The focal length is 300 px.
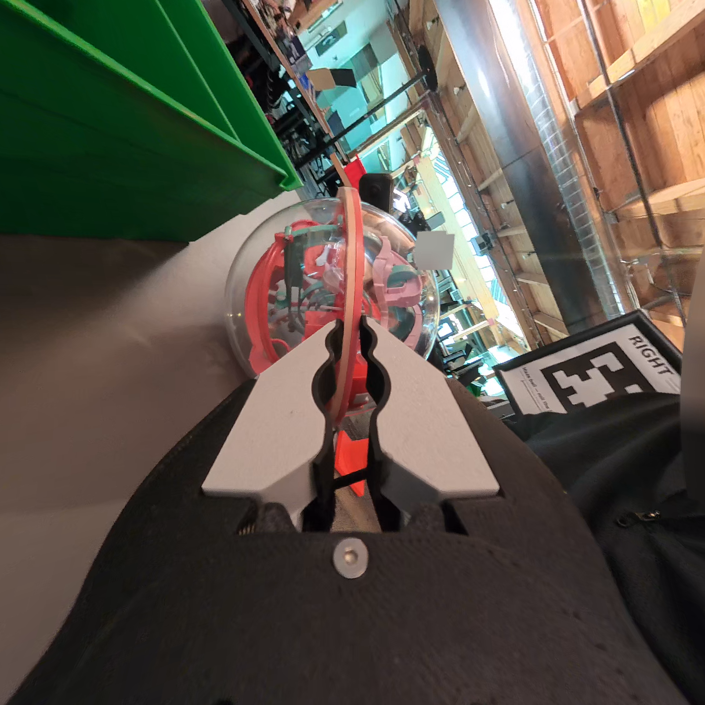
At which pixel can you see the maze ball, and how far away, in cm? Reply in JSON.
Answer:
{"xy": [328, 293], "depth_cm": 15.4}

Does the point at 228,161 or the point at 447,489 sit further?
the point at 228,161

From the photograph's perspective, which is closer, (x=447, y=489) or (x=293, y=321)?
(x=447, y=489)

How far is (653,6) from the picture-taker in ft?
7.889

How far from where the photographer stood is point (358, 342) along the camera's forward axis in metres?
0.136

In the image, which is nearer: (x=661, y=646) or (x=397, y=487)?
(x=397, y=487)

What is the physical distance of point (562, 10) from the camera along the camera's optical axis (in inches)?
115.96

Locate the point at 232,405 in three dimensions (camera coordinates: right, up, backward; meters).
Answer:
(-0.034, -0.015, -0.084)

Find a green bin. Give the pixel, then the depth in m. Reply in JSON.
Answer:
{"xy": [114, 126], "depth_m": 0.097}

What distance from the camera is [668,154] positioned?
9.323 ft

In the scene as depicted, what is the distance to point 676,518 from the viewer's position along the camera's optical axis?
0.722 ft

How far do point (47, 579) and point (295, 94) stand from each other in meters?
3.793

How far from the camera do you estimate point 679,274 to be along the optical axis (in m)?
3.314

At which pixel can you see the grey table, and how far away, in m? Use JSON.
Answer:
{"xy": [95, 343], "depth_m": 0.143}

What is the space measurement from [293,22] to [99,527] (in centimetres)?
496.3

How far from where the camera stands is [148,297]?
0.598 ft

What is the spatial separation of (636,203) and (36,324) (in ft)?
14.663

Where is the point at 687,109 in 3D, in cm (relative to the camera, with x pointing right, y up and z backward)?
(283.8, 205.7, -250.5)

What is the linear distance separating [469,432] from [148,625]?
7.1 centimetres

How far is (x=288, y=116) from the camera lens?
357.5 cm
